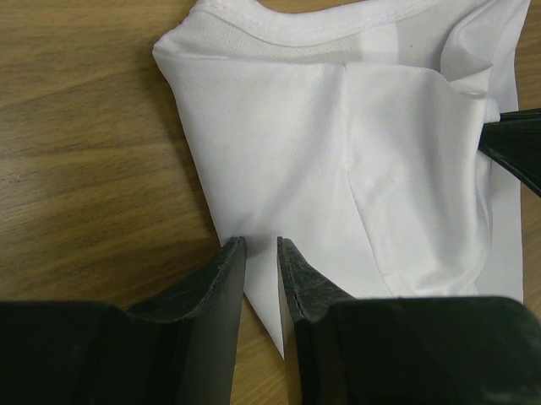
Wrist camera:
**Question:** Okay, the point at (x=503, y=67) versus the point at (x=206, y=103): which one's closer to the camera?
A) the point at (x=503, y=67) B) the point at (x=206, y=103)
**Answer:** B) the point at (x=206, y=103)

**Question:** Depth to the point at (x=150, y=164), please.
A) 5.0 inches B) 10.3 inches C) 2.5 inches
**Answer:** A) 5.0 inches

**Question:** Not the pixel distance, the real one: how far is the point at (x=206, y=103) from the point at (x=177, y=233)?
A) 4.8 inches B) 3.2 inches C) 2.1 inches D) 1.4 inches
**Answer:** C) 2.1 inches

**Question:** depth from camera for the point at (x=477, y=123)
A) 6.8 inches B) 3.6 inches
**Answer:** A) 6.8 inches

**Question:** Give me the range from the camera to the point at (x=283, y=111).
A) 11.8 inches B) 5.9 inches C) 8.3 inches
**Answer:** B) 5.9 inches

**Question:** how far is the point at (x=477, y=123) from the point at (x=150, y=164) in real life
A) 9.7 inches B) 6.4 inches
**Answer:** B) 6.4 inches

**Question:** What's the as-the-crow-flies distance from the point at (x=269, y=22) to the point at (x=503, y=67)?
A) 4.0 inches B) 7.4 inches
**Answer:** B) 7.4 inches

